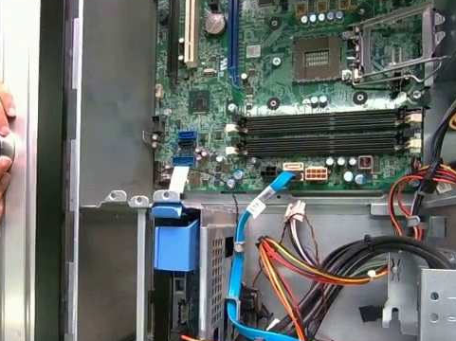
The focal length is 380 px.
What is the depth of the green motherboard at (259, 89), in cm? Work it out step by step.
True span: about 24.2 cm
Opposite edges: (155, 89), (424, 89)
Span in the image = 424 - 155 = 269 px
Distance = focal length * true span / span in the image = 380 * 24.2 / 269 = 34.2 cm
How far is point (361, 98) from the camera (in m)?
0.324
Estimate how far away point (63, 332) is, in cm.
23.2
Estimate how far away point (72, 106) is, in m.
0.233
